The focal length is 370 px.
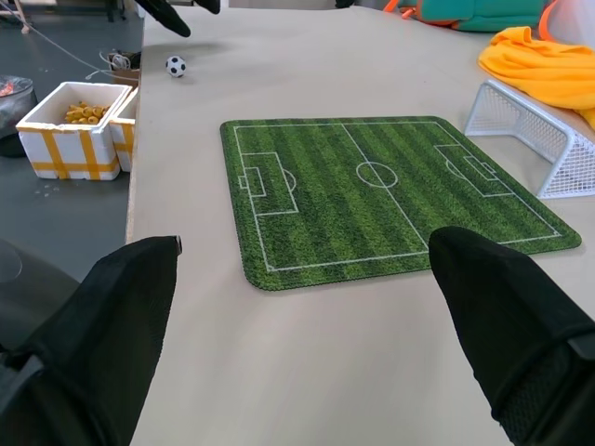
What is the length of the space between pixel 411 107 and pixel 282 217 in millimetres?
254

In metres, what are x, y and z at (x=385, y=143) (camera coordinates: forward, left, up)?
(0.346, -0.089, 0.072)

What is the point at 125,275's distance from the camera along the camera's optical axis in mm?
73

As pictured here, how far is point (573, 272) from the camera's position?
23.6 centimetres

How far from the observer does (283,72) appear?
0.471 metres

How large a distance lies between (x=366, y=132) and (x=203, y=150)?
158 mm

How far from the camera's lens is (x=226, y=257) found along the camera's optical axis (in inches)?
8.76

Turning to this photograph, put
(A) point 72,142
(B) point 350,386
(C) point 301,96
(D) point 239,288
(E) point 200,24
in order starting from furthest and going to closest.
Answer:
1. (A) point 72,142
2. (E) point 200,24
3. (C) point 301,96
4. (D) point 239,288
5. (B) point 350,386

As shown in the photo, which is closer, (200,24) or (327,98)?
(327,98)

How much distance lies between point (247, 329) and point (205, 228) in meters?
0.082

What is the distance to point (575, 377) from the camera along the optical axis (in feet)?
0.181

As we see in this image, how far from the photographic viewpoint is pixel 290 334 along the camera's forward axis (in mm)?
186

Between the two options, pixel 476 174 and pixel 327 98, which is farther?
pixel 327 98

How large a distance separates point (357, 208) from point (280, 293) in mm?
96

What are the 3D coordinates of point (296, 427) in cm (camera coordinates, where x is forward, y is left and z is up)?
(15.2, -0.2, -8.7)

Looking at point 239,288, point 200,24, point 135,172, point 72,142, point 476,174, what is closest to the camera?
point 239,288

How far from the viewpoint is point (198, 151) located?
1.016 feet

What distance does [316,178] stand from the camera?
0.291m

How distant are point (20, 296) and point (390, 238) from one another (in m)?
0.336

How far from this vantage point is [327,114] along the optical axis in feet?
1.258

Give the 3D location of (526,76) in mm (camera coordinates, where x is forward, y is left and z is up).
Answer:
(496, -322, 197)

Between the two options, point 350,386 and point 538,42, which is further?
point 538,42

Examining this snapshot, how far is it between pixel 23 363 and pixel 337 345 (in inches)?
5.78
